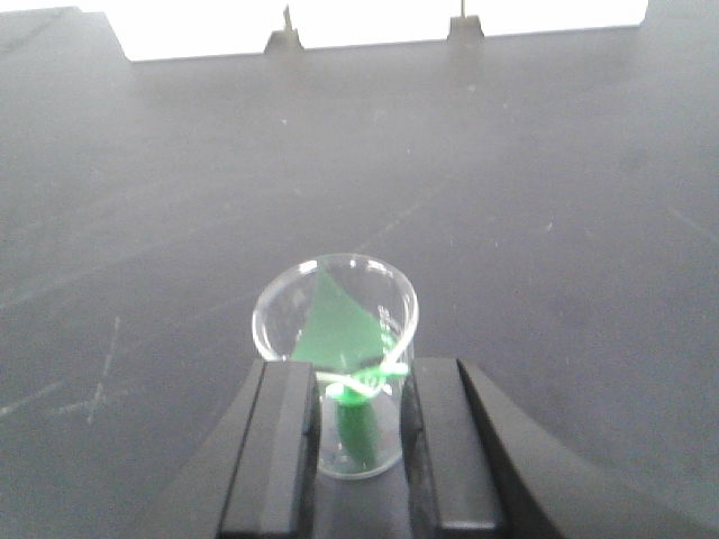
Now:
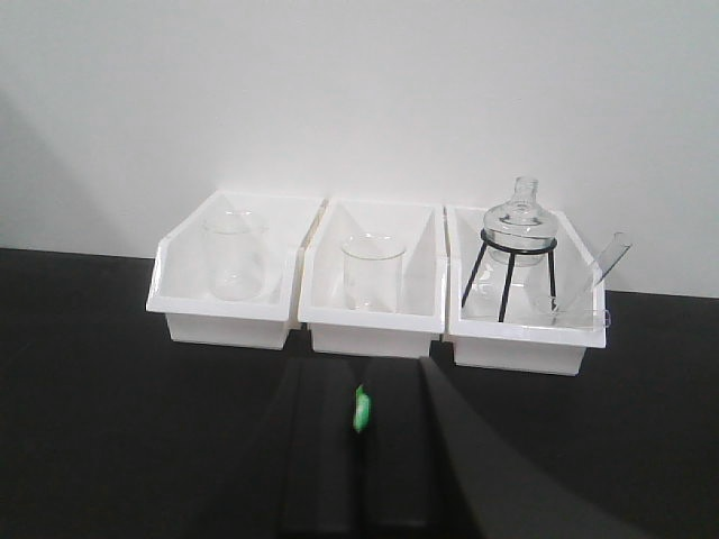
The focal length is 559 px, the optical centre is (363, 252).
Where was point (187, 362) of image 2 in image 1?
[148, 75]
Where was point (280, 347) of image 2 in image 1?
[259, 52]
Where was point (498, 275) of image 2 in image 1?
out of view
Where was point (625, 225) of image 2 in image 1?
out of view
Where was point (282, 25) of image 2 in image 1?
out of view
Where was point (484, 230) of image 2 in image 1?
out of view
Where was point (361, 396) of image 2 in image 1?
on the gripper
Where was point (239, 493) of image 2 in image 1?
on the gripper
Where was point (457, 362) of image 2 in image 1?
[485, 34]
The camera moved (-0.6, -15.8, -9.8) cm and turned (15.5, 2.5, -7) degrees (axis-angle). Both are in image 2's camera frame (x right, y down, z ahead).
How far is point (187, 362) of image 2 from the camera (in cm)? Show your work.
In image 1: (148, 75)
Lens distortion: small
Without the rotation = (148, 75) rotated by (-15.5, -2.5, 7) degrees = (145, 205)
Disparity in y = 205 - 362 = -157 px
Pixels from centre = 205 - 252 = -47 px
Depth = (focal length * move down - pixels from centre * move ahead) / disparity = (559 * (-15.8) - (-47) * (-9.8)) / (-157) = (-8832.2 - 460.6) / (-157) = -9292.8 / (-157) = 59.2 cm
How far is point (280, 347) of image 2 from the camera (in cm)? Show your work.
In image 1: (259, 52)
Lens distortion: small
Without the rotation = (259, 52) rotated by (-15.5, -2.5, 7) degrees = (255, 198)
Disparity in y = 198 - 347 = -149 px
Pixels from centre = 198 - 252 = -54 px
Depth = (focal length * move down - pixels from centre * move ahead) / disparity = (559 * (-15.8) - (-54) * (-9.8)) / (-149) = (-8832.2 - 529.2) / (-149) = -9361.4 / (-149) = 62.8 cm
